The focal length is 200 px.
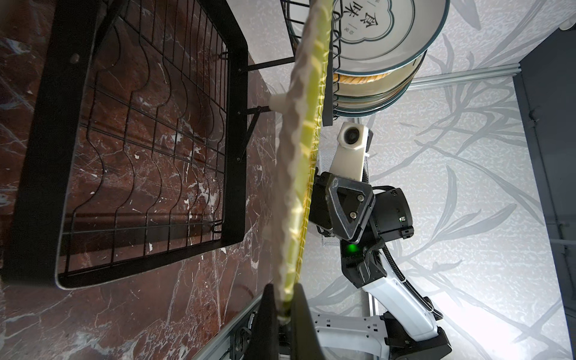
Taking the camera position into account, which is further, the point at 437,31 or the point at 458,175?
the point at 458,175

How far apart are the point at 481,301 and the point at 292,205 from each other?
999mm

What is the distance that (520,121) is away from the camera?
0.751 metres

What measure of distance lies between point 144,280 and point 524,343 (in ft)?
3.626

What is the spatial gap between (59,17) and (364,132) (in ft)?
1.015

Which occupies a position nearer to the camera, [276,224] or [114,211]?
[276,224]

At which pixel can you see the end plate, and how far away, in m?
[383, 31], 0.267 m

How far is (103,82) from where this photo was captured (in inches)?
8.82

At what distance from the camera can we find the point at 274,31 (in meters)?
0.628

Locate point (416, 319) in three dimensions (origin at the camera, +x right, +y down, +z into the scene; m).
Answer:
(0.245, 0.247, 0.378)

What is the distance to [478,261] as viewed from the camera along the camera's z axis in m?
0.717

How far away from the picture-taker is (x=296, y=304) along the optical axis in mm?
77

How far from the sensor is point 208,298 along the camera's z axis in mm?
389

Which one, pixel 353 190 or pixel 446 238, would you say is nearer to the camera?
pixel 353 190

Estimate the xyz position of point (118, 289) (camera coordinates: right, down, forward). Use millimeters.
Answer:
(-192, 118, 229)

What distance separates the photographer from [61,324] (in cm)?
18.1

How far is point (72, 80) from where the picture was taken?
146mm

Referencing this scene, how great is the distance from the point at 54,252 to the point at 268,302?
144 millimetres
